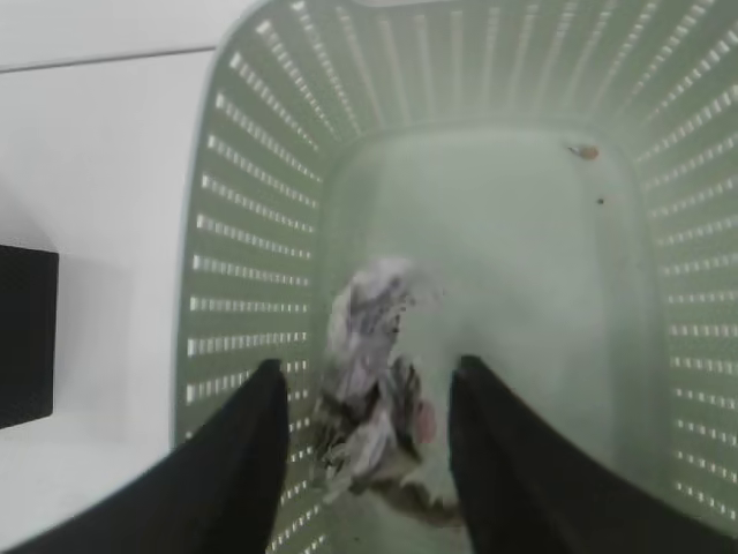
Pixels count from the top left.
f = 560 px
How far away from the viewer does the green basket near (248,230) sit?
0.179 m, roughly.

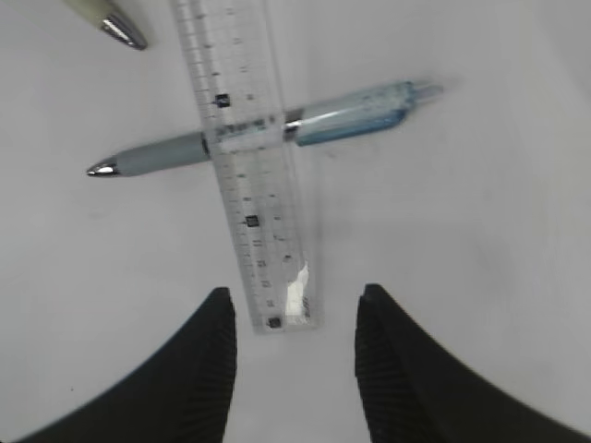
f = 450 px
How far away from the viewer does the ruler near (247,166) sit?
0.189 m, roughly.

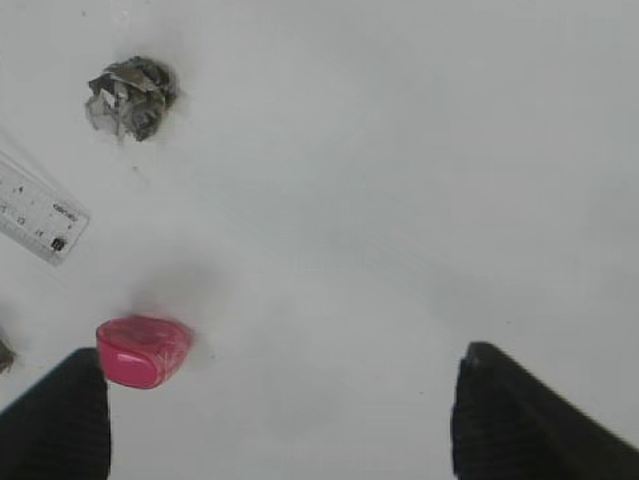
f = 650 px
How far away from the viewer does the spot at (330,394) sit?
0.313 m, roughly.

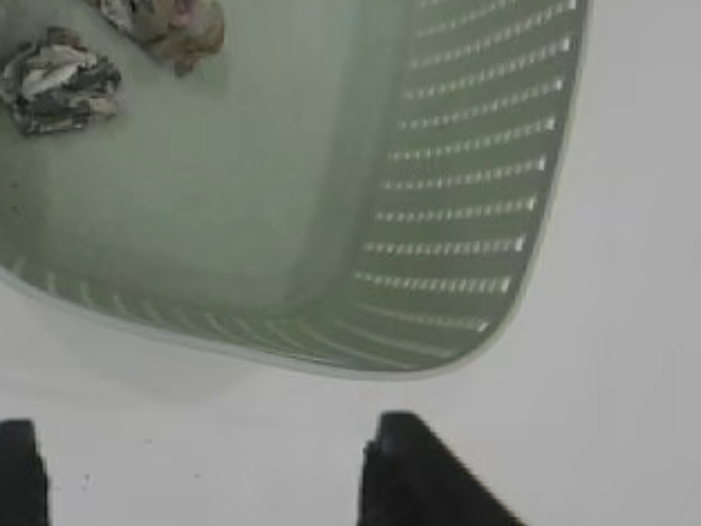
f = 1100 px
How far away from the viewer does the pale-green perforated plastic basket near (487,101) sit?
0.329 m, roughly.

